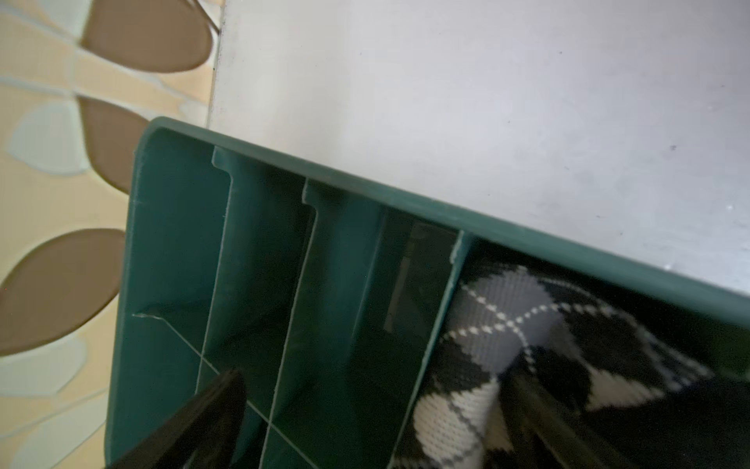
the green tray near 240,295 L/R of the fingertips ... left
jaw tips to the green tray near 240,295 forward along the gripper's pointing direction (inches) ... 2.6
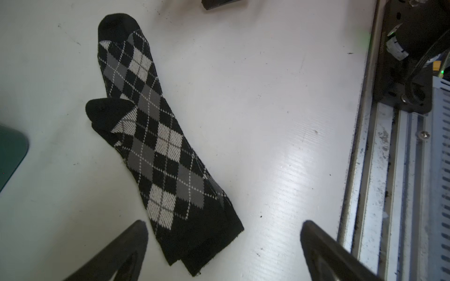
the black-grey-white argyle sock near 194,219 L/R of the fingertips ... left
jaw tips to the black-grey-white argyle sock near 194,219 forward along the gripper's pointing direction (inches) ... 2.3
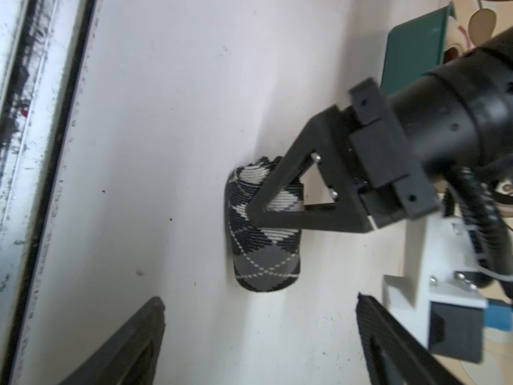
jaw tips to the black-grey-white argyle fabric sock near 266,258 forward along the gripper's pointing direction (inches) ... 2.3
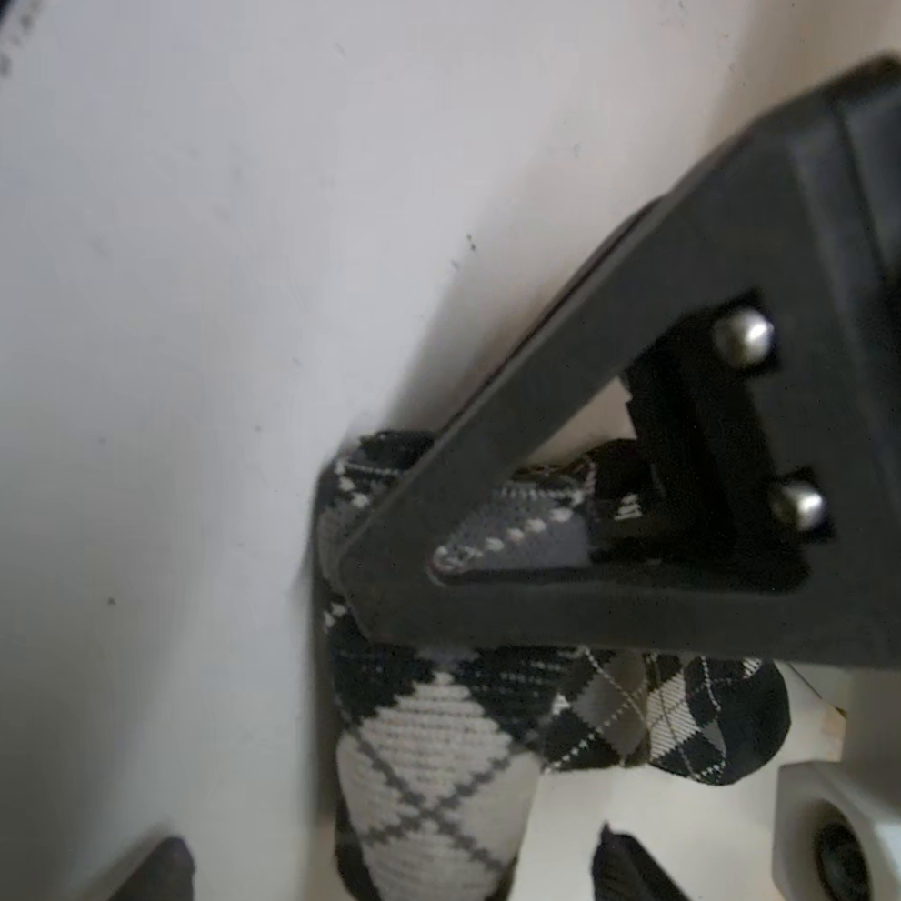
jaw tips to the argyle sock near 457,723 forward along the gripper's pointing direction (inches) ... 0.5
